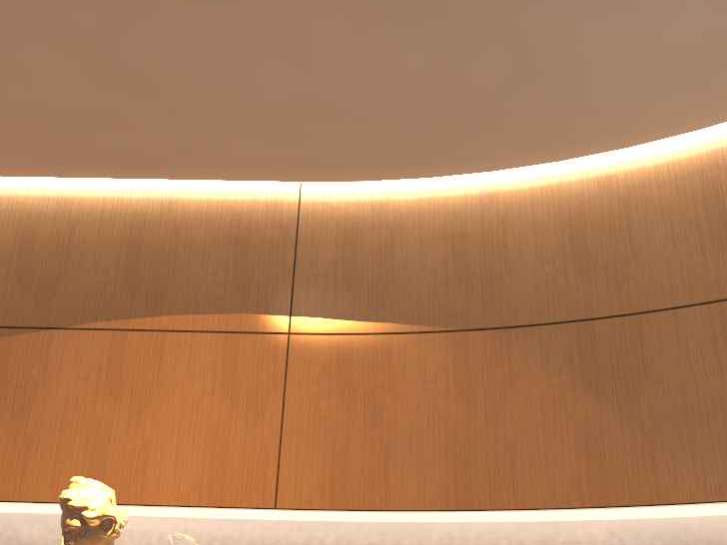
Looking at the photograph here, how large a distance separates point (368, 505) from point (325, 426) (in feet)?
1.23

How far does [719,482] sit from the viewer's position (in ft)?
10.4

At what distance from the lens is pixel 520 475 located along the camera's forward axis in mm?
3506

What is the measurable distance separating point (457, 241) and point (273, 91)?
3.62 feet

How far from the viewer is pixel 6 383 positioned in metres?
3.89

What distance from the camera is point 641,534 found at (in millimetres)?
3254

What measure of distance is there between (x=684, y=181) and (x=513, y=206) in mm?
739

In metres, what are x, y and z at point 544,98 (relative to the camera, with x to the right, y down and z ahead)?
(0.71, -0.68, 3.43)

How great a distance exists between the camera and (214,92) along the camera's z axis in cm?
348

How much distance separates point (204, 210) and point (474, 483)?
177 centimetres

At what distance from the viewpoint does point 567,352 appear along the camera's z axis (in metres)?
3.62

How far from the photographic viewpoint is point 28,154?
399 cm

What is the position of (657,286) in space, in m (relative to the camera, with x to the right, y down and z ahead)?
(1.19, 0.06, 3.55)

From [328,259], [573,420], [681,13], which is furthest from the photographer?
[328,259]

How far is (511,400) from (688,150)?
1292 millimetres

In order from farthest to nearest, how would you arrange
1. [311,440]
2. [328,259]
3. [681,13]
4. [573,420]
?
[328,259]
[311,440]
[573,420]
[681,13]

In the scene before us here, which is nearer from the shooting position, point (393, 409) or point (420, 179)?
point (393, 409)

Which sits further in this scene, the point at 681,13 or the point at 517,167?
the point at 517,167

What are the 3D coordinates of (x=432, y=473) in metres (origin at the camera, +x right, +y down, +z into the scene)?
(0.28, 0.81, 3.61)

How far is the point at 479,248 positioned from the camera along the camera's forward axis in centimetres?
394

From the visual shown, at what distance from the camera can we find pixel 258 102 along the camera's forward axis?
3531 mm

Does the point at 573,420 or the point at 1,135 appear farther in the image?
the point at 1,135

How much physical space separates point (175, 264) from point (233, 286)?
0.30 metres
